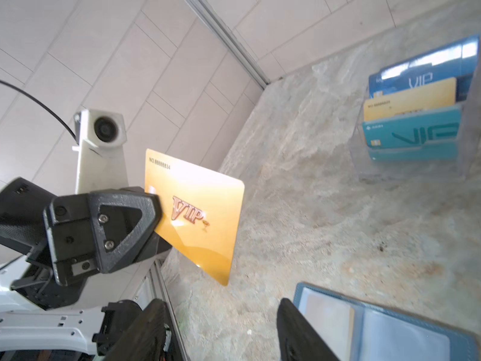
Operator: In the gripper's own coordinates, how far up or down is the gold-yellow credit card at (199, 215) from its approach axis? Measure in mm. No need to be exact. Count up as positive.
Robot: 27
Operator: how far till the fingertips are even with the gold-yellow credit card at (199, 215)
Measure in mm. No need to be exact.
Robot: 35
Operator: Where is the gold-yellow credit card at (199, 215) left-right relative to the gripper fingers, and how far? Measure in mm. No need to be exact. Positive means right.
Robot: -8
